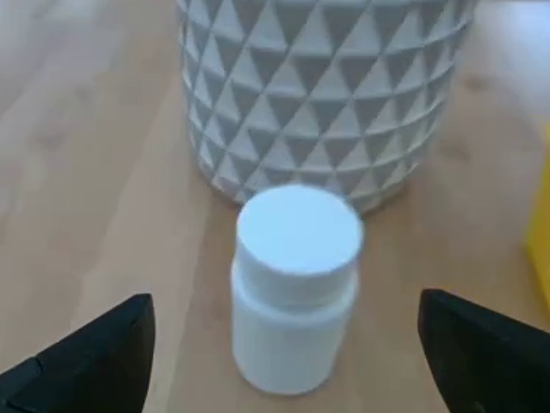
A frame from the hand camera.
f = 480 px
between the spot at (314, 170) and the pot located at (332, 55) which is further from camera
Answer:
The spot at (314, 170)
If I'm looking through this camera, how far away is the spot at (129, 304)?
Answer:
97 millimeters
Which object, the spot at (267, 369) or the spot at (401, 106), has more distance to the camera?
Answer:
The spot at (401, 106)
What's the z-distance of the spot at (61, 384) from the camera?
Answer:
62 millimeters
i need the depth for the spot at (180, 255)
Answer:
220 millimeters
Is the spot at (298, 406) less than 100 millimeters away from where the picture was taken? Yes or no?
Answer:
No
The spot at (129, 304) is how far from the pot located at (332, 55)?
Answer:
118 millimeters
